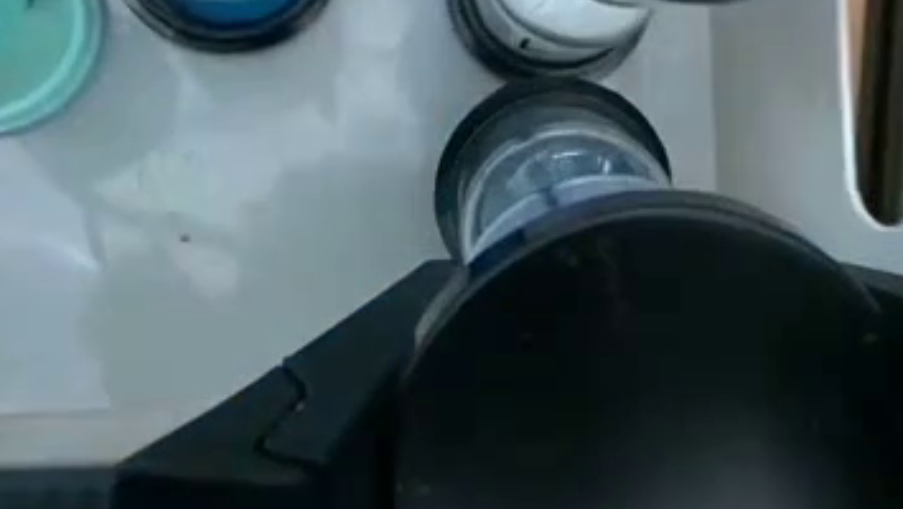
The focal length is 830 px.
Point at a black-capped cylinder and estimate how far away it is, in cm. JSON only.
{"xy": [632, 400], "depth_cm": 7.1}
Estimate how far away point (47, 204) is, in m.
0.162
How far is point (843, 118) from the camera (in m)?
0.156
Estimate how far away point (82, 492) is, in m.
0.035
